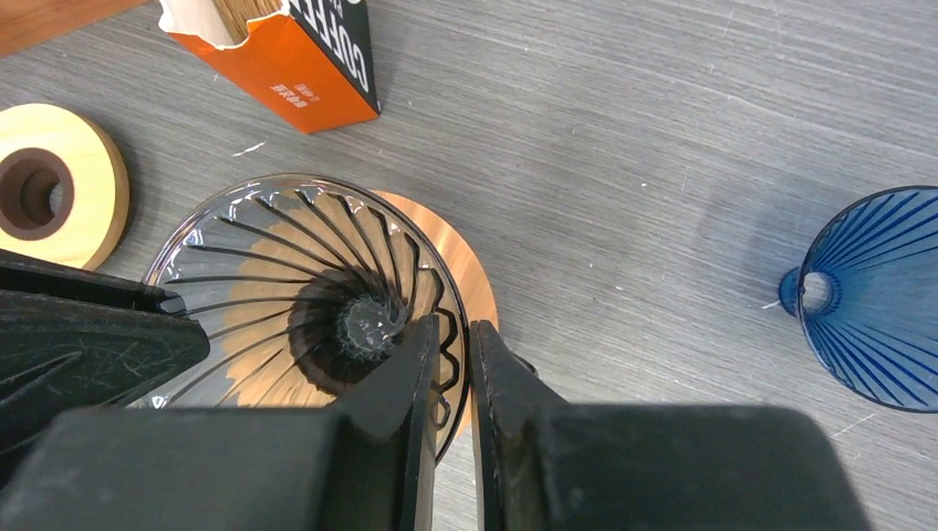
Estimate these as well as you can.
### Forward distance along the approach axis, fingertips to the orange filter box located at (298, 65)? Reply in plain English.
About 0.129 meters, forward only.

### Is the orange filter box rightward of where the gripper currently is? (yes/no)
no

